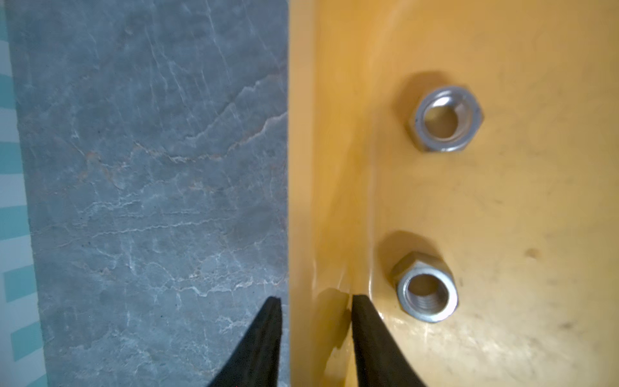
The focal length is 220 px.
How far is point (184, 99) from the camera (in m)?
0.13
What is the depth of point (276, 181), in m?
0.12
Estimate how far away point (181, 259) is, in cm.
14.3
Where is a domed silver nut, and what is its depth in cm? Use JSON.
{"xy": [422, 274], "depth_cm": 10.1}
